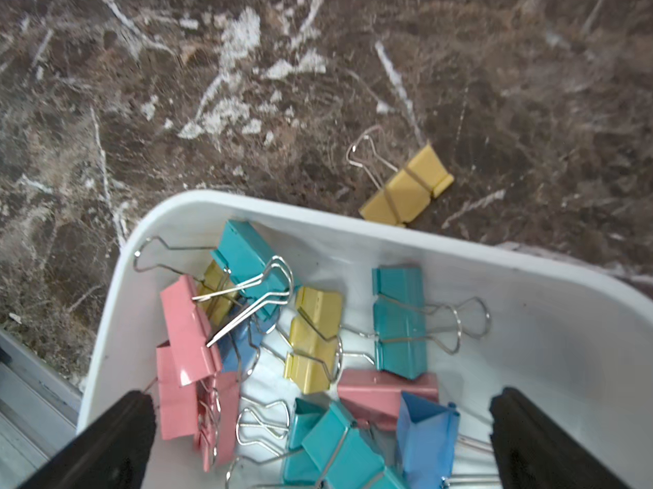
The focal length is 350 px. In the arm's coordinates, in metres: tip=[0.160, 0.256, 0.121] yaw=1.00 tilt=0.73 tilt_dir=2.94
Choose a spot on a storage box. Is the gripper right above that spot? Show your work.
Storage box: pixel (576, 331)
Where the gripper would land: (374, 353)
Error right in the image ≈ 0.096 m
Error up in the image ≈ 0.014 m
Image right, in the arm's axes = (cos(yaw), sin(yaw)) = (cos(1.00), sin(1.00)) = (0.540, 0.841)
Image up, in the arm's axes = (-sin(yaw), cos(yaw)) = (-0.841, 0.540)
Move = error right × image right + error up × image up = 0.096 × (0.540, 0.841) + 0.014 × (-0.841, 0.540) = (0.040, 0.088) m
Goal = tip + move = (0.160, 0.256) + (0.040, 0.088) = (0.200, 0.344) m
Length of the move = √(0.040² + 0.088²) = 0.097 m
Lined up (within 0.02 m)? 0.097 ≥ 0.02, so no
